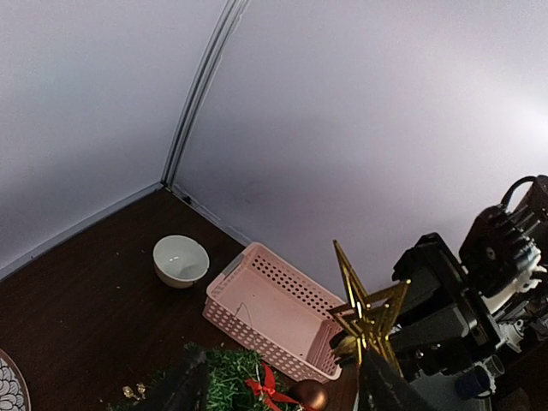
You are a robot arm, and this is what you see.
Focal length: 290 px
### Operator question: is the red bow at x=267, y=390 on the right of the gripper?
No.

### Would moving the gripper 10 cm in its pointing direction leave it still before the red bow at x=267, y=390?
No.

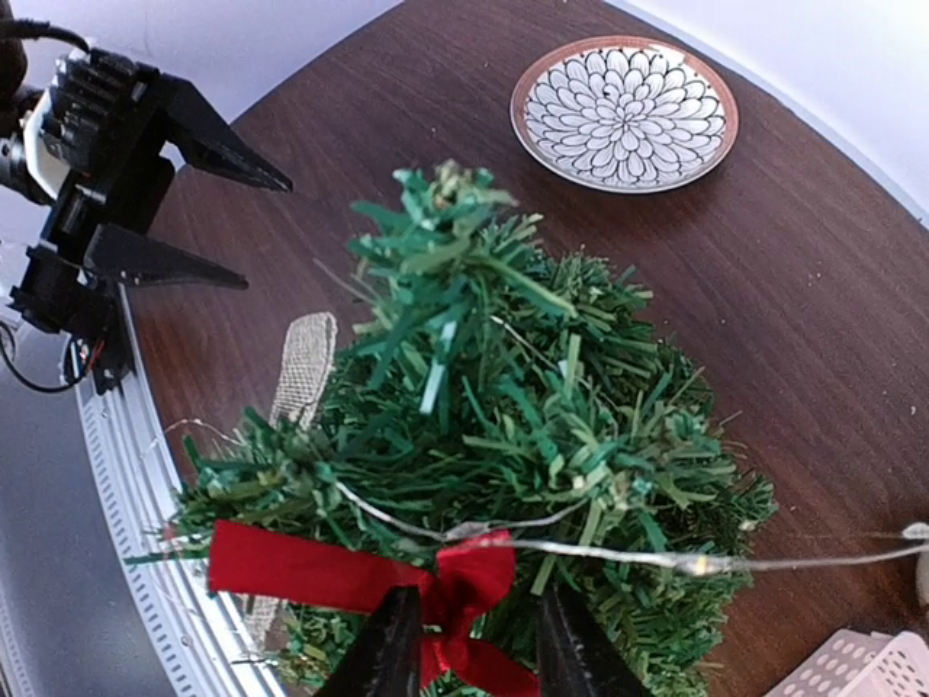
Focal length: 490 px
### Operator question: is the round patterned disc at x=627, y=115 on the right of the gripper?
Yes.

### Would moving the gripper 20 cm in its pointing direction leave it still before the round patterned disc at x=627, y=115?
Yes.

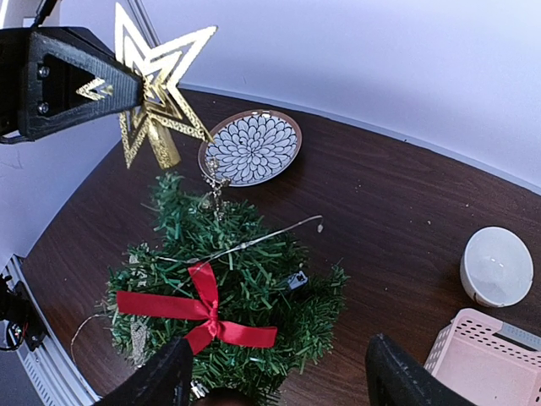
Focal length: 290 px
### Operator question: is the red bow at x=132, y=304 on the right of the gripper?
No.

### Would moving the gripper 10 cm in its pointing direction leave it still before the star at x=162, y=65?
No.

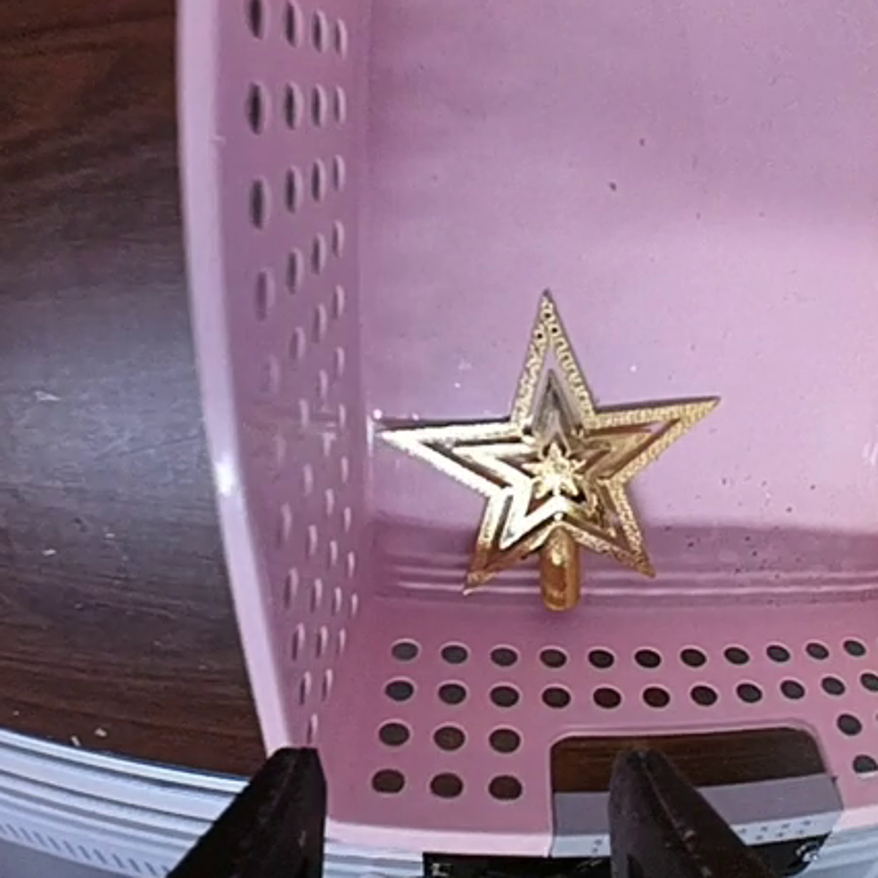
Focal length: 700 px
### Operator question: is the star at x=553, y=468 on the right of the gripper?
Yes.

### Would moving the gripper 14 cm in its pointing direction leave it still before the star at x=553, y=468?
No.

